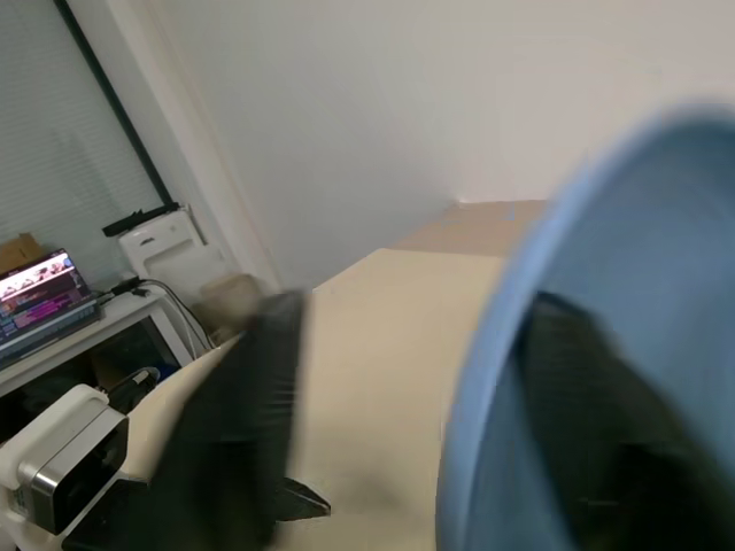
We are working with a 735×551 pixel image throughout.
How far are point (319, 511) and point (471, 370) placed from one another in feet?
0.609

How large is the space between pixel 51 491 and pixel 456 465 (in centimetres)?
16.8

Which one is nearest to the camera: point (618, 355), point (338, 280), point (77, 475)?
point (618, 355)

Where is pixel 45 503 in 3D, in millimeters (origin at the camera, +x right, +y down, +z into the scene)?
(-120, 87, 170)

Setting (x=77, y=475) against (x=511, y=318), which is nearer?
(x=511, y=318)

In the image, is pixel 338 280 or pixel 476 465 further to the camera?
pixel 338 280

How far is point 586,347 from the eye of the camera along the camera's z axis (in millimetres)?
72

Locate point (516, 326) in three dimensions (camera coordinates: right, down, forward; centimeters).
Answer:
(2.7, 0.9, 7.9)

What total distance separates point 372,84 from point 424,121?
0.133 meters

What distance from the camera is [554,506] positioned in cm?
7.0

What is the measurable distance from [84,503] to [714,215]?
0.255m

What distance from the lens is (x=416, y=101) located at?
0.818m

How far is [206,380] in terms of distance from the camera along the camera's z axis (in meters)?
0.072

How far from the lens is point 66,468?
172mm

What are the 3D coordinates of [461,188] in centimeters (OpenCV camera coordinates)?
(18.6, -16.1, 84.8)

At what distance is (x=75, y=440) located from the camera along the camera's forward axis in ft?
0.589

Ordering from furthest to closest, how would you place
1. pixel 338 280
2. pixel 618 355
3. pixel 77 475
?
pixel 338 280 > pixel 77 475 > pixel 618 355

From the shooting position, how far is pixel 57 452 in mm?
173

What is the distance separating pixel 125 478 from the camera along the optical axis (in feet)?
0.688

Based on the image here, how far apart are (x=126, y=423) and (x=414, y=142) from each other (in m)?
0.772

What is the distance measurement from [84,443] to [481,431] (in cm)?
17.4

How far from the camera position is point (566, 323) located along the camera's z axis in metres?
0.075

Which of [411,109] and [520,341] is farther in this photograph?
[411,109]
